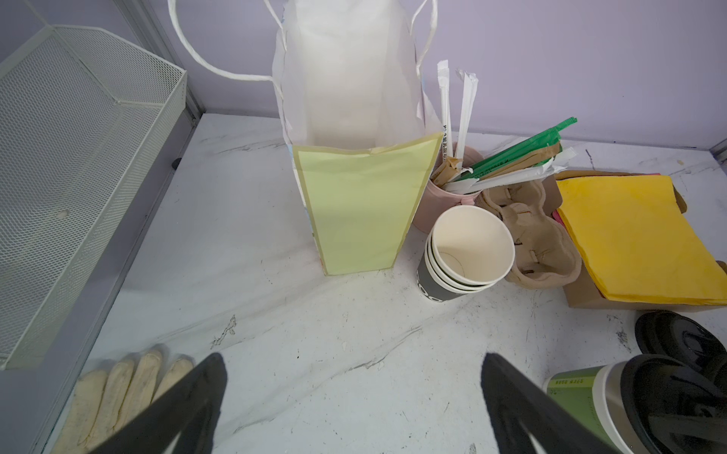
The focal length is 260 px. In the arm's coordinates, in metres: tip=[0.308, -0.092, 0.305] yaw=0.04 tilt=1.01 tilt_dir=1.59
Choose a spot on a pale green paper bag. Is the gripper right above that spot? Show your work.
Pale green paper bag: pixel (354, 204)
Where the gripper would land: (348, 385)
Offset right in the picture ≈ 0.003 m
Offset up in the picture ≈ 0.132 m
Picture right, in the arm's axes = (cos(yaw), sin(yaw)) = (cos(0.04), sin(0.04)) = (0.999, 0.040)
Picture up, in the arm's axes = (-sin(yaw), cos(yaw)) = (-0.040, 0.999)
Move = offset right * picture right + offset up * picture up = 0.003 * (0.999, 0.040) + 0.132 * (-0.040, 0.999) = (-0.002, 0.132) m
New position = tip + move = (0.308, -0.092) + (-0.002, 0.132) = (0.306, 0.040) m
Distance to move = sqrt((-0.002)^2 + 0.132^2) = 0.132 m
Lined up (within 0.02 m)? 0.132 >= 0.02, so no
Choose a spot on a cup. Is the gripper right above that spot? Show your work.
Cup: pixel (576, 396)
Where the gripper would land: (348, 385)
Offset right in the picture ≈ 0.253 m
Offset up in the picture ≈ -0.014 m
Picture right, in the arm's axes = (cos(yaw), sin(yaw)) = (cos(0.04), sin(0.04)) = (0.999, 0.040)
Picture up, in the arm's axes = (-sin(yaw), cos(yaw)) = (-0.040, 0.999)
Move = offset right * picture right + offset up * picture up = 0.253 * (0.999, 0.040) + (-0.014) * (-0.040, 0.999) = (0.253, -0.004) m
New position = tip + move = (0.308, -0.092) + (0.253, -0.004) = (0.561, -0.096) m
Distance to move = sqrt(0.253^2 + (-0.004)^2) = 0.253 m
Lined up (within 0.02 m)? 0.253 >= 0.02, so no
